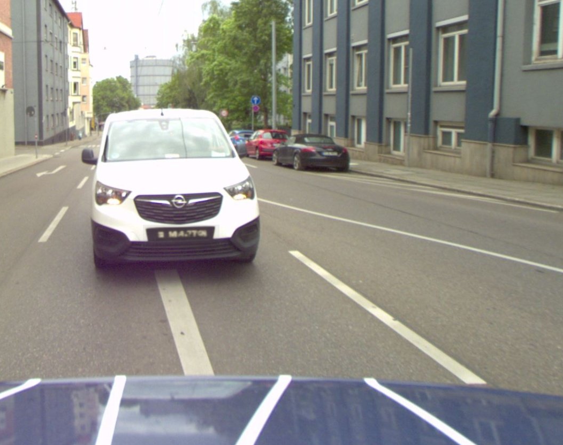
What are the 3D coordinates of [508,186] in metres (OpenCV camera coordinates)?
(5.45, -1.11, 15.25)

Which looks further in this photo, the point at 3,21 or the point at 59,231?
the point at 3,21

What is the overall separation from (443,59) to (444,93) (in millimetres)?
1219

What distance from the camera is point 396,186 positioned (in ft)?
51.9

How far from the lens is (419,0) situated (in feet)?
59.5

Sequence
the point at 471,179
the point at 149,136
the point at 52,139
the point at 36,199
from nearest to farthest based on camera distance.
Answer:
the point at 149,136
the point at 36,199
the point at 471,179
the point at 52,139

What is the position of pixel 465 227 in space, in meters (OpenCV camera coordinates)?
(2.75, -0.01, 9.51)

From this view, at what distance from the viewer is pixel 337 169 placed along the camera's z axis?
18160mm

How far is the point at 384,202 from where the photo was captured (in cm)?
1210

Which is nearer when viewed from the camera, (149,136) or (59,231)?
(149,136)

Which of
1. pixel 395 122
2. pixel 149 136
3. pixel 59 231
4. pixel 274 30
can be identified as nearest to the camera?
pixel 149 136

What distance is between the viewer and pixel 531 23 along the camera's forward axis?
14587mm

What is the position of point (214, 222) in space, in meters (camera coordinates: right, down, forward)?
(-0.66, 0.01, 4.74)

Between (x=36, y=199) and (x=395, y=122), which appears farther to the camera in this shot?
(x=395, y=122)

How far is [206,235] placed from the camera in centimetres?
472

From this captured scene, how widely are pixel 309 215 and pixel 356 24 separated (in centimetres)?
1584

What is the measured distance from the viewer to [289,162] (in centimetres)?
1923

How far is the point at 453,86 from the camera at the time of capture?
1785 centimetres

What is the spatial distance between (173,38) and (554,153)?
170 ft

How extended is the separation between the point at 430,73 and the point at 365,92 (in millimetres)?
4599

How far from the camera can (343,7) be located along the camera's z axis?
2342 centimetres

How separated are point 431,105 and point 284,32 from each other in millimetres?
24059

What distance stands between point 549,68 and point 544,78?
0.97 ft
